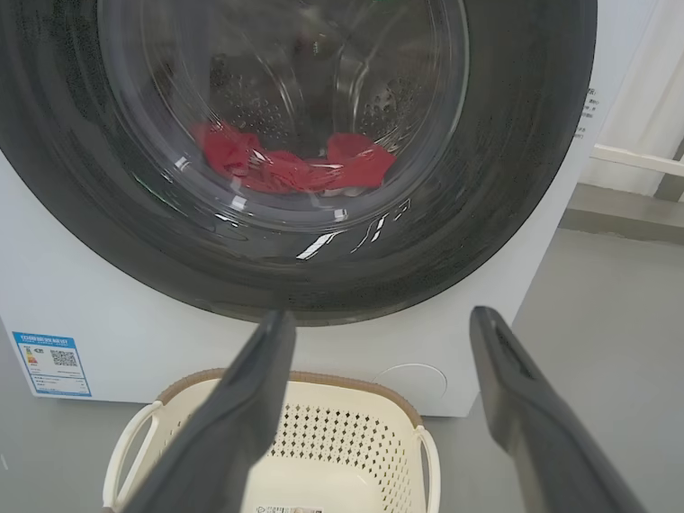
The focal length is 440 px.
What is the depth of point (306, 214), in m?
0.495
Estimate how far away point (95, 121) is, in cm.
41.2
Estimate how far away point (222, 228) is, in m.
0.483
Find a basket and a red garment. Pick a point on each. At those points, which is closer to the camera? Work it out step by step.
Basket: pixel (338, 473), depth ≈ 59.6 cm
Red garment: pixel (271, 172), depth ≈ 51.9 cm
Comparison: 51.9 < 59.6
Closer to the camera: red garment
